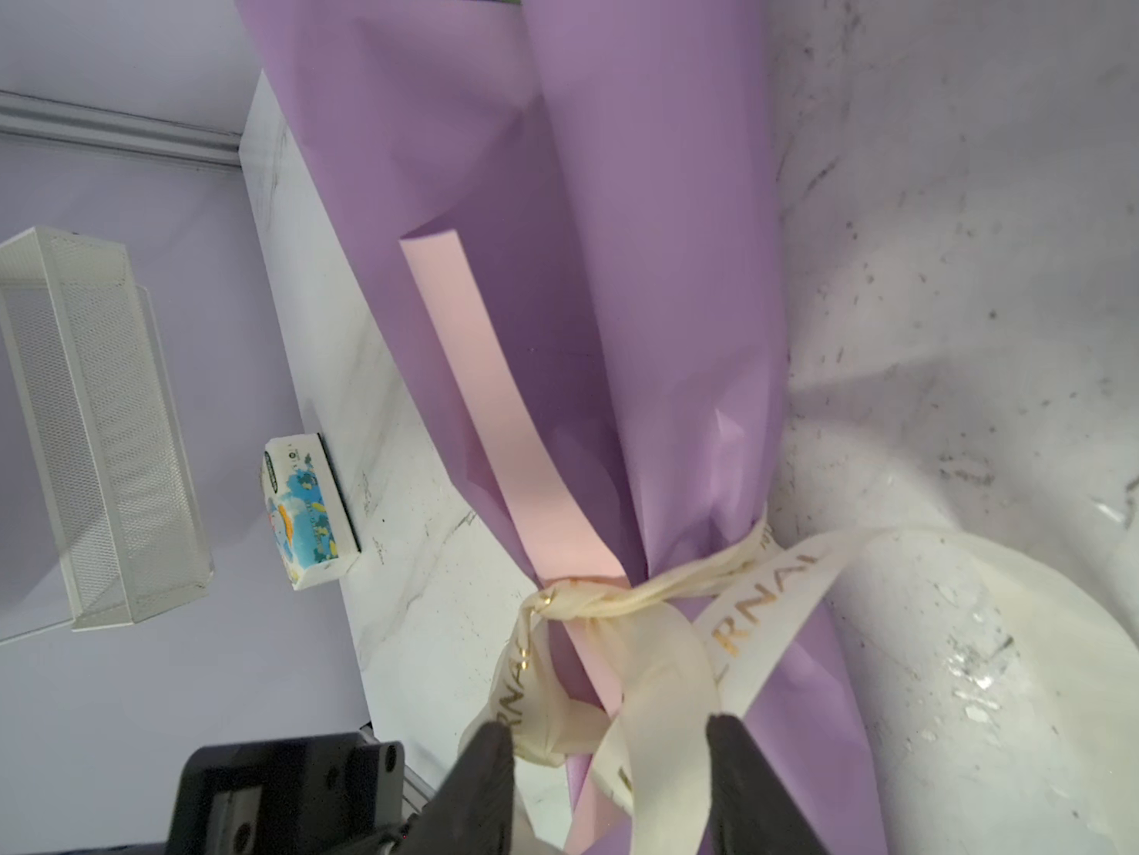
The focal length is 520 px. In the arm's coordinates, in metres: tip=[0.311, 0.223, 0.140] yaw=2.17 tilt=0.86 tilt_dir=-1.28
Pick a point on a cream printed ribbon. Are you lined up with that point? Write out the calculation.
Cream printed ribbon: pixel (692, 669)
Spot straight below the gripper: (744, 637)
Error right in the image: about -0.008 m
Error up in the image: about -0.008 m
Image right, in the arm's axes = (cos(yaw), sin(yaw)) = (cos(2.17), sin(2.17)) = (-0.564, 0.826)
Image up, in the arm's axes = (-sin(yaw), cos(yaw)) = (-0.826, -0.564)
Move = error right * image right + error up * image up = -0.008 * (-0.564, 0.826) + (-0.008) * (-0.826, -0.564) = (0.011, -0.002) m
Goal = tip + move = (0.311, 0.223) + (0.011, -0.002) = (0.322, 0.221) m
Distance to move = sqrt(0.011^2 + (-0.002)^2) = 0.011 m
Lined up (within 0.02 m)? 0.011 < 0.02, so yes
